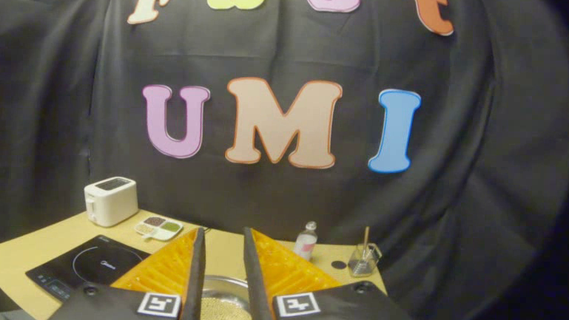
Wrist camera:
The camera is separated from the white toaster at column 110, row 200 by 26.0 inches.
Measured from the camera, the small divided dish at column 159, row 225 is 31.0 inches away.
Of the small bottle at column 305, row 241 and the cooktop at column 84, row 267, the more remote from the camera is the small bottle.
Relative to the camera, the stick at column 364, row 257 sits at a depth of 26.6 inches.
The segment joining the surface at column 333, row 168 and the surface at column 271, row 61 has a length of 17.7 inches.
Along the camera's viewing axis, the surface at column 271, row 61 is 28.4 inches out.
